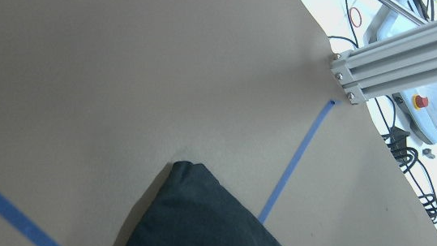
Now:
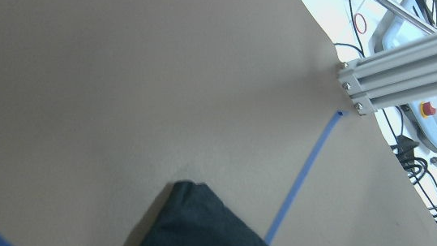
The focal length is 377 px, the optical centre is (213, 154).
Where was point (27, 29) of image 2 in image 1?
out of view
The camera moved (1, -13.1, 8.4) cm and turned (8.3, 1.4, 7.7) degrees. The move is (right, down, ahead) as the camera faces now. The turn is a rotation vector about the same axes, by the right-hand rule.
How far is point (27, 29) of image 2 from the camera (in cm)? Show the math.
Same point in image 1: out of view, so can't triangulate
Depth ≈ 28.8 cm
